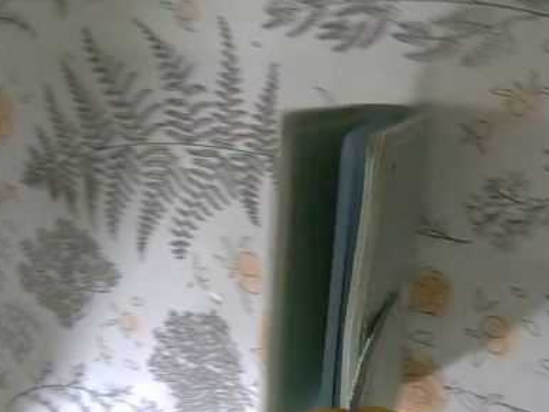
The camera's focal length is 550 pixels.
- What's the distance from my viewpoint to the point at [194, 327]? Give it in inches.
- 9.8 in
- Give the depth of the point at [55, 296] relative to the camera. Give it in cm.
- 29.7 cm
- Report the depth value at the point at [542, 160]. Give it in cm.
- 15.6 cm
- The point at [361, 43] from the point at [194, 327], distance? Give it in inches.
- 5.6 in
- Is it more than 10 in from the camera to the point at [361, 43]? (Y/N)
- N
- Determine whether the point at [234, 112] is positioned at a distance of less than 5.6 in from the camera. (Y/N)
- N
